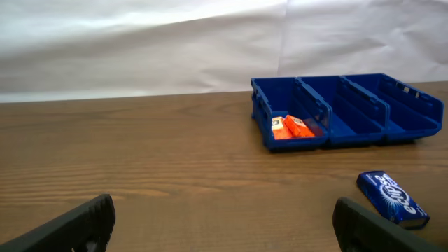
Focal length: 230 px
How far is it, along the gripper's heading, from the fingertips to the blue pack at pixel (397, 207)?

5.3 inches

Could you estimate how far the blue plastic three-compartment tray at pixel (360, 108) is from the fingertips of the gripper?

16.6 inches

So is the blue pack at pixel (397, 207) left of the fingers, or right of them?

right

With respect to the gripper, is the orange rectangular mint box at pixel (296, 125) located on the left or on the right?

right

Along the gripper's pointing direction, would the orange rectangular mint box at pixel (296, 125) lie beyond a 20 inches advance? True or false?

false

